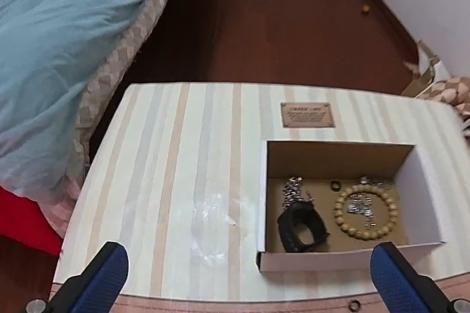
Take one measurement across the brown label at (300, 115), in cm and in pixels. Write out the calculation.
True size: about 7.6 cm
Endpoints: (281, 115), (332, 115)
Size in the image = 332 - 281 = 51 px
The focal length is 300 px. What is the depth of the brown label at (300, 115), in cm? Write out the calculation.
Distance = focal length * true size / size in the image = 300 * 7.6 / 51 = 44.7 cm
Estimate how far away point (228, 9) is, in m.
1.522
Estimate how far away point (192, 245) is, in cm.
30.9
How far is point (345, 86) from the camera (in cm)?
112.2
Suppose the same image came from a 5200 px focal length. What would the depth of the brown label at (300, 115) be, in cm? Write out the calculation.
Distance = focal length * true size / size in the image = 5200 * 7.6 / 51 = 774.9 cm
